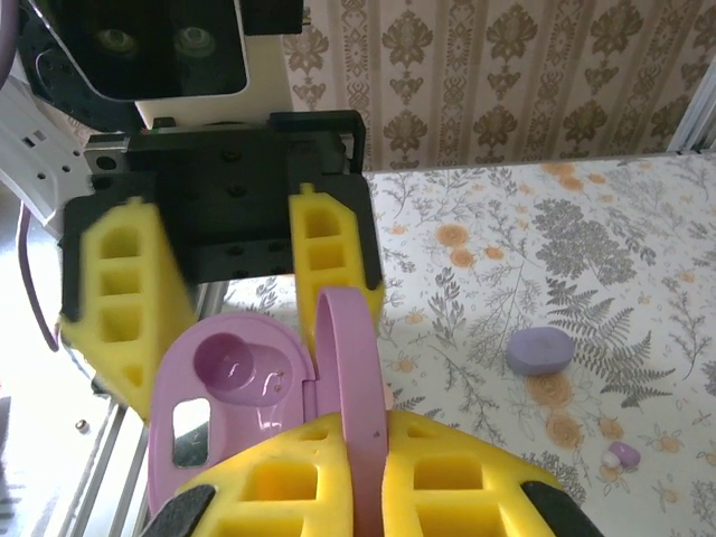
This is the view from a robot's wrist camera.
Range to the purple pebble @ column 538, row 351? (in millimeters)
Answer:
roughly 393 mm
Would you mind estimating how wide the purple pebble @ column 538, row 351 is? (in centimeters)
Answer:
roughly 5.9 cm
